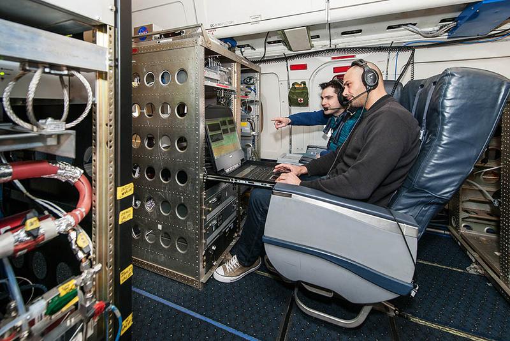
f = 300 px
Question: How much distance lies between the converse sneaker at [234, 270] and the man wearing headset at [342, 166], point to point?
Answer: 2.5 feet

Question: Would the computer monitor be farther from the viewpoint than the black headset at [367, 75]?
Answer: Yes

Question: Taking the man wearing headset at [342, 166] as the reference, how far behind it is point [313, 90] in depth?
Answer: 2.9 feet

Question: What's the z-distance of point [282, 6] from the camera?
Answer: 5.5 feet

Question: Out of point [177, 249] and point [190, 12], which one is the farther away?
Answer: Point [190, 12]

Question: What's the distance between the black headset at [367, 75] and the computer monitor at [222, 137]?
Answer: 2.6 feet

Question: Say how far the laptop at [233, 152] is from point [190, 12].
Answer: 3.1 feet

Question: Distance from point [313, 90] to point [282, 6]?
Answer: 2.4 feet

